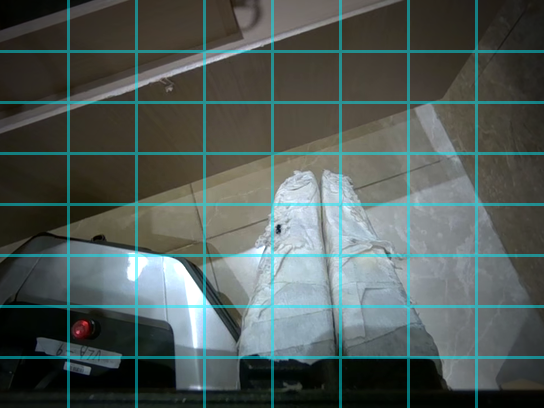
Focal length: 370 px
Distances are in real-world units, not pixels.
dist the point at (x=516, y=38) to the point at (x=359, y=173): 356 millimetres
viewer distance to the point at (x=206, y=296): 527 millimetres
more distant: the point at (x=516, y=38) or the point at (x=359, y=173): the point at (x=359, y=173)
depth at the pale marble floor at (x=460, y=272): 698 millimetres
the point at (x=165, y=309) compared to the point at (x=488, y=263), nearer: the point at (x=165, y=309)
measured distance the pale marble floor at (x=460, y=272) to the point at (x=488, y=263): 57 millimetres
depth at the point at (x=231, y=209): 794 millimetres
